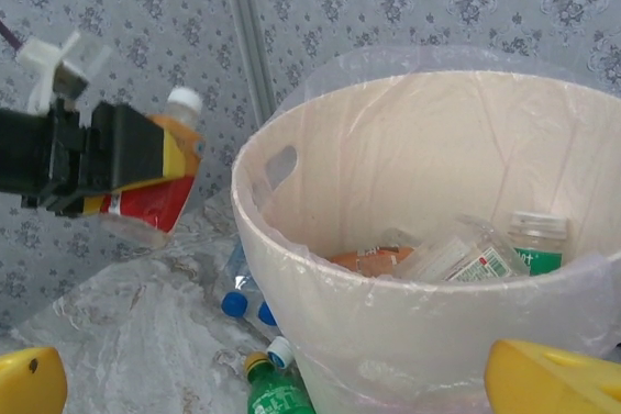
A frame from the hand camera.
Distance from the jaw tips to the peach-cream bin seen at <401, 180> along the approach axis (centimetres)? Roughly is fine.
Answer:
The peach-cream bin seen at <401, 180> is 33 cm ahead.
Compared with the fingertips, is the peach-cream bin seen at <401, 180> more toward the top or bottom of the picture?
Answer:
The peach-cream bin seen at <401, 180> is closer to the top edge than the fingertips.
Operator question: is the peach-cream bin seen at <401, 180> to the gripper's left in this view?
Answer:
no
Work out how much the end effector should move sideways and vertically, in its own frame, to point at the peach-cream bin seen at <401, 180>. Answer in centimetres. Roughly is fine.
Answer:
The sideways and vertical offset from the gripper's axis to the peach-cream bin seen at <401, 180> is 13 cm right and 9 cm down.
